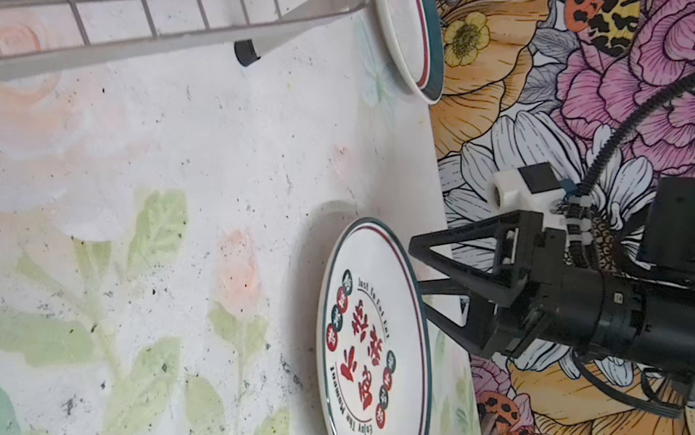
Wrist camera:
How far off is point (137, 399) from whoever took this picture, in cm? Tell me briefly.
Looking through the camera, point (137, 399) is about 19 centimeters away.
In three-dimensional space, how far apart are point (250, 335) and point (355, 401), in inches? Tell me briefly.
The distance separating point (250, 335) and point (355, 401) is roughly 5 inches.
